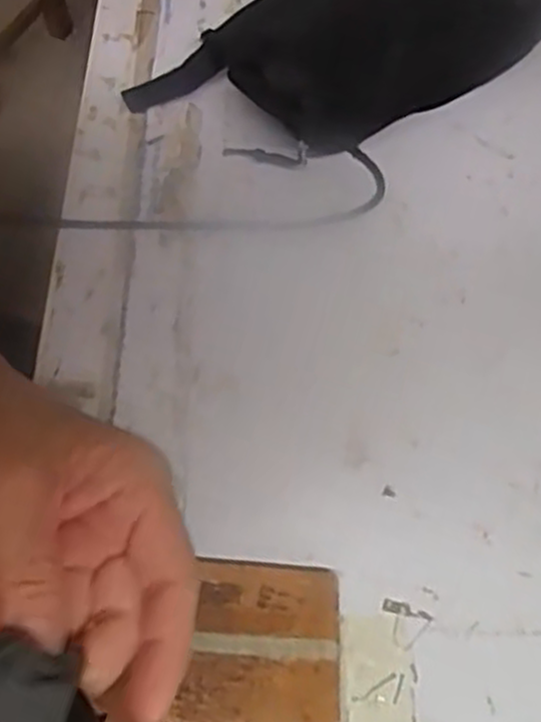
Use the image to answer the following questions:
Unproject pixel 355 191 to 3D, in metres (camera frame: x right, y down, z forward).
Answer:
(0.062, -0.125, 0.566)

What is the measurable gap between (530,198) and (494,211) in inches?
1.19

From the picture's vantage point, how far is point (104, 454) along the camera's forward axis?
25.8 centimetres

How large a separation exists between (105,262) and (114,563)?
286 mm

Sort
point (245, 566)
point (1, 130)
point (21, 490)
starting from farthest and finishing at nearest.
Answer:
point (1, 130) > point (245, 566) > point (21, 490)

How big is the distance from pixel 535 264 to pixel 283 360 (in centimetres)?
20.2

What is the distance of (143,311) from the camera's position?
0.51m

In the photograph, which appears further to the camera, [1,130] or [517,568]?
[1,130]

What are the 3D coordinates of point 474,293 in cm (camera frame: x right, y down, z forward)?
(13.9, -5.0, 55.8)

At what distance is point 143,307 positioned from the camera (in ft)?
1.67

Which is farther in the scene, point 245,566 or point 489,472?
point 489,472

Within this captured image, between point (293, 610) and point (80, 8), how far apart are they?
5.077ft

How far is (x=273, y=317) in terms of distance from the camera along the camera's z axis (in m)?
0.52

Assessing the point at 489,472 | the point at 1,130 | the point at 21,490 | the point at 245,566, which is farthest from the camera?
the point at 1,130

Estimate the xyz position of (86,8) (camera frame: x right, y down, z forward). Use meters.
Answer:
(-0.413, -0.794, 1.618)

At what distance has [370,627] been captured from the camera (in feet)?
1.54

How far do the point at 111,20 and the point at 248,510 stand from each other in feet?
1.29

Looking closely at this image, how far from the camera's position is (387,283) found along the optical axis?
1.781 feet

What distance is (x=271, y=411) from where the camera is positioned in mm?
502

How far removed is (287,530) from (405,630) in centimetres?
8.0

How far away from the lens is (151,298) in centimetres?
50.9

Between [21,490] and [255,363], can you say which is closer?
[21,490]

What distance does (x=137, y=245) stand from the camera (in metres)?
0.52
